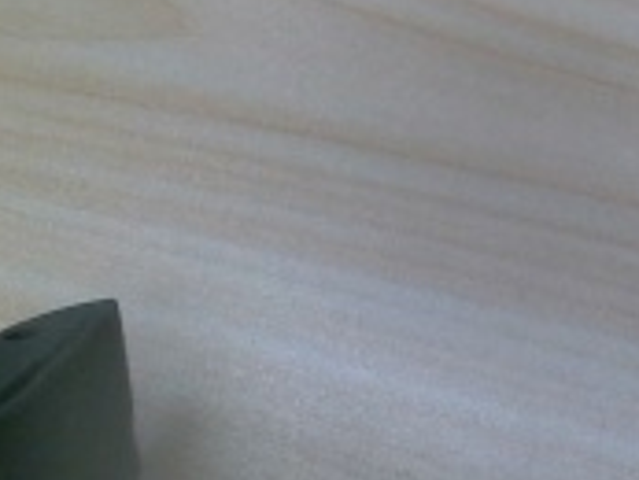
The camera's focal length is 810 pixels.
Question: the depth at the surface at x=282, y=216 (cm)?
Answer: Around 12.1 cm.

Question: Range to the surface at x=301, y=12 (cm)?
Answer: Somewhere near 13.6 cm.

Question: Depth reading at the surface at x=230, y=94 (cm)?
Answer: Approximately 13.2 cm.

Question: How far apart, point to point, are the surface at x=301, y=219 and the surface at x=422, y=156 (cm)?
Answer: Around 2.1 cm.

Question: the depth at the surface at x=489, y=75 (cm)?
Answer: Depth: 12.5 cm.

